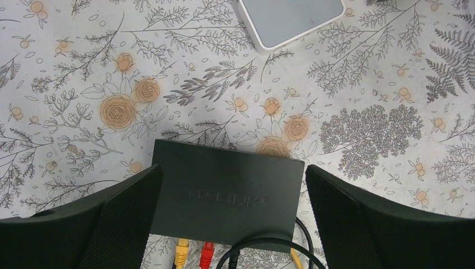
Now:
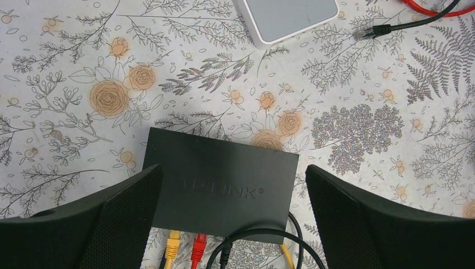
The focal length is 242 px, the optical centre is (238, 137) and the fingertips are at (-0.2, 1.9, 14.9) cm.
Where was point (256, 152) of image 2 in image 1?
[260, 159]
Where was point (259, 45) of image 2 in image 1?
[261, 51]
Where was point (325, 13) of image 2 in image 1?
[329, 12]
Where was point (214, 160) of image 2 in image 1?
[218, 169]
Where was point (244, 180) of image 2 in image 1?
[249, 189]
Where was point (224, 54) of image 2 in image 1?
[226, 62]
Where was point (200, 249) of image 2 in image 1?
[208, 256]
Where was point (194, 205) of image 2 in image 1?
[200, 214]
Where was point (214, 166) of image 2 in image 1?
[218, 175]
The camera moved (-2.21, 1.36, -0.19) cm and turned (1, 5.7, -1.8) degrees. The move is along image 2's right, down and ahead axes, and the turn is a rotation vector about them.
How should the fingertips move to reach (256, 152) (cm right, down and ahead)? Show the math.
Same point in image 1: (260, 159)
Lens distortion: small
Corrected for the turn = (260, 159) rotated by (-1, -5.7, 1.8) degrees = (235, 163)
Parallax in x = 235 - 256 = -21 px
Pixels from centre = 235 - 238 = -3 px
Depth = (focal length * move right - pixels from centre * move ahead) / parallax = (242 * (-2.21) - (-3) * (-0.19)) / (-21) = (-534.82 - 0.57) / (-21) = -535.39 / (-21) = 25.5 cm
Right of the camera = (x - centre x) * depth / focal length = (256 - 238) * 25.5 / 242 = 1.9 cm
Down from the camera = (y - centre y) * depth / focal length = (152 - 137) * 25.5 / 242 = 1.6 cm
Offset = (right, down, depth) - fingertips = (1.9, 1.6, 25.5) - (-0.2, 1.9, 14.9) = (2.1, -0.3, 10.6) cm
Between the fingers? no
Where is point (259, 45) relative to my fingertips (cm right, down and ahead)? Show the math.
Same point in image 1: (261, 51)
Lens distortion: small
Corrected for the turn = (261, 51) rotated by (-1, -5.7, 1.8) degrees = (239, 57)
Parallax in x = 239 - 259 = -20 px
Pixels from centre = 239 - 238 = 1 px
Depth = (focal length * move right - pixels from centre * move ahead) / parallax = (242 * (-2.21) - 1 * (-0.19)) / (-20) = (-534.82 - (-0.19)) / (-20) = -534.63 / (-20) = 26.7 cm
Right of the camera = (x - centre x) * depth / focal length = (259 - 238) * 26.7 / 242 = 2.3 cm
Down from the camera = (y - centre y) * depth / focal length = (45 - 137) * 26.7 / 242 = -10.2 cm
Offset = (right, down, depth) - fingertips = (2.3, -10.2, 26.7) - (-0.2, 1.9, 14.9) = (2.5, -12.1, 11.8) cm
Between the fingers? no
